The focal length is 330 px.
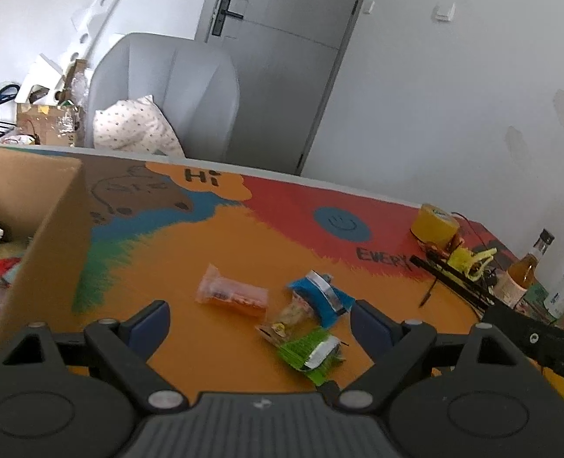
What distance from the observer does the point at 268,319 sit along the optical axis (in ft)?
0.931

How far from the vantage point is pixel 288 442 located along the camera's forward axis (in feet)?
0.157

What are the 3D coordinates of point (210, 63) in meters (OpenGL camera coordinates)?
(-0.216, 0.515, -0.901)

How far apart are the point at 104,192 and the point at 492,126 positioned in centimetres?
101.2

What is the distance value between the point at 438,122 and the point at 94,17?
1719 mm

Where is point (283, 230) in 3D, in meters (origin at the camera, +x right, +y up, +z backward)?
(0.002, -0.002, -0.415)

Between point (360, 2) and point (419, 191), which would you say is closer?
point (419, 191)

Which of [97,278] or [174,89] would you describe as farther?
[174,89]

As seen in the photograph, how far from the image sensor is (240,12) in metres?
1.506

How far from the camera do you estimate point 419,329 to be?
0.314 feet

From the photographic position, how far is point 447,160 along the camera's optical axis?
39.23 inches

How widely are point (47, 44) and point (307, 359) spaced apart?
2.037m

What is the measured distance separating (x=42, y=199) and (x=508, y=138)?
1.039m

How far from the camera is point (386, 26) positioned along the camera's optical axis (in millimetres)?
1353

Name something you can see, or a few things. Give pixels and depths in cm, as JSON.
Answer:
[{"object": "orange packet", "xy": [233, 294], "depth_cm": 27.0}, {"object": "painted desk", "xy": [221, 237], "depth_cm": 36.5}, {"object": "open cardboard box", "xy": [42, 237], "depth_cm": 14.5}, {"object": "pale yellowish packet", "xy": [292, 319], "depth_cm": 26.9}, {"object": "green packet", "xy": [311, 353], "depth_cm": 24.1}, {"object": "blue packet", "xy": [321, 291], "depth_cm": 29.6}]

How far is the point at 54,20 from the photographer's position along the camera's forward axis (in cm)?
119.0

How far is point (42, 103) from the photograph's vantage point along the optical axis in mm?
1321
